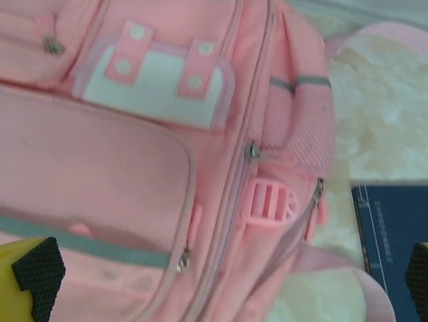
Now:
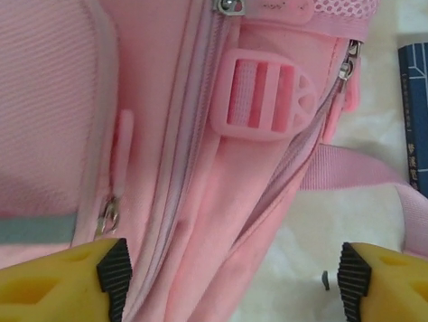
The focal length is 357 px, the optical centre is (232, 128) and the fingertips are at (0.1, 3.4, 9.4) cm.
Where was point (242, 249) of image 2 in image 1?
[255, 301]
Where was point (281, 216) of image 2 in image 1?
[279, 288]
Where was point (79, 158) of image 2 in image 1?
[174, 224]
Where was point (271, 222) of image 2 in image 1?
[273, 286]
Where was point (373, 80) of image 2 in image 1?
[337, 206]
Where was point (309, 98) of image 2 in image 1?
[294, 205]
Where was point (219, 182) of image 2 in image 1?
[244, 251]
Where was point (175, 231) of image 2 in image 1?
[218, 277]
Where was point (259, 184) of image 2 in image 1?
[267, 253]
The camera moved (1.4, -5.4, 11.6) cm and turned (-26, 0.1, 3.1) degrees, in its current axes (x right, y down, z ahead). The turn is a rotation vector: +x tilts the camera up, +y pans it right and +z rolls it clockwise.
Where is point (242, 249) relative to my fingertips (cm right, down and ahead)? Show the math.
In image 1: (255, 301)
Lens distortion: small
Without the rotation = (255, 301) rotated by (26, -0.1, -3.1) degrees = (256, 126)
Parallax in y = 126 - 249 = -123 px
Pixels from centre = 126 - 128 = -2 px
Depth = (focal length * move down - pixels from centre * move ahead) / parallax = (357 * (-5.4) - (-2) * 11.6) / (-123) = (-1927.8 - (-23.2)) / (-123) = -1904.6 / (-123) = 15.5 cm
Right of the camera = (x - centre x) * depth / focal length = (242 - 232) * 15.5 / 357 = 0.4 cm
Down from the camera = (y - centre y) * depth / focal length = (249 - 128) * 15.5 / 357 = 5.3 cm
Offset = (right, down, depth) - fingertips = (0.4, 5.3, 15.5) - (0.1, 3.4, 9.4) = (0.3, 1.9, 6.1) cm
Would closing now pinch that exact spot? no
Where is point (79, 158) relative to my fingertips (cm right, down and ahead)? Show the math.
In image 1: (174, 224)
Lens distortion: small
Without the rotation = (174, 224) rotated by (26, -0.1, -3.1) degrees = (175, 62)
Parallax in x = 175 - 79 = 96 px
Pixels from centre = 175 - 232 = -57 px
Depth = (focal length * move right - pixels from centre * move ahead) / parallax = (357 * 1.4 - (-57) * 11.6) / 96 = (499.8 - (-661.2)) / 96 = 1161 / 96 = 12.1 cm
Right of the camera = (x - centre x) * depth / focal length = (79 - 232) * 12.1 / 357 = -5.2 cm
Down from the camera = (y - centre y) * depth / focal length = (158 - 128) * 12.1 / 357 = 1.0 cm
Offset = (right, down, depth) - fingertips = (-5.2, 1.0, 12.1) - (0.1, 3.4, 9.4) = (-5.3, -2.4, 2.7) cm
Would closing now pinch that exact spot? no
